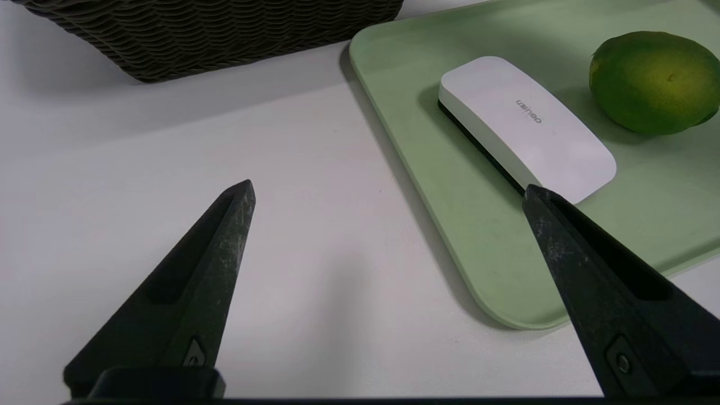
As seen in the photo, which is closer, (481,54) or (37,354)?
(37,354)

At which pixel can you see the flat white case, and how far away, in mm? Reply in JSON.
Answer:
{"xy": [526, 127], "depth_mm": 236}

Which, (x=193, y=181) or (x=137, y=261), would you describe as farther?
(x=193, y=181)

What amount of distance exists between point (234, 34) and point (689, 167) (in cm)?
35.4

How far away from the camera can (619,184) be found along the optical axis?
10.13 inches

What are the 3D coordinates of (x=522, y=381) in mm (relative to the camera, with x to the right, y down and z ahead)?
(89, 96, 196)

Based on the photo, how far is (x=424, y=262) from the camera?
0.744 ft

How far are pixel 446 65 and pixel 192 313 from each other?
29.5 cm

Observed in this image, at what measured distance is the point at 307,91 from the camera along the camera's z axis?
0.293 meters

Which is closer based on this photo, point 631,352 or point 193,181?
point 631,352

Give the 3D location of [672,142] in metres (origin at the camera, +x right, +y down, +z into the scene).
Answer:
(0.243, -0.048, 0.278)

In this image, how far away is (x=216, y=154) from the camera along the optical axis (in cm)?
26.0

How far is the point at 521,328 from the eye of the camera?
0.201 m

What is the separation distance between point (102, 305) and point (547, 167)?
27.8 centimetres

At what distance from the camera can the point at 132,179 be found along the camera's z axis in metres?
0.247

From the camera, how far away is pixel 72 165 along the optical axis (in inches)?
9.87

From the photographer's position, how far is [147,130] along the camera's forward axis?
0.879ft

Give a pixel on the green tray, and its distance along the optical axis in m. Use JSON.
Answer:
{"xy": [450, 225], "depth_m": 0.236}

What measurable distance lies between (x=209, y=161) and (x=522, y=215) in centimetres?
22.0
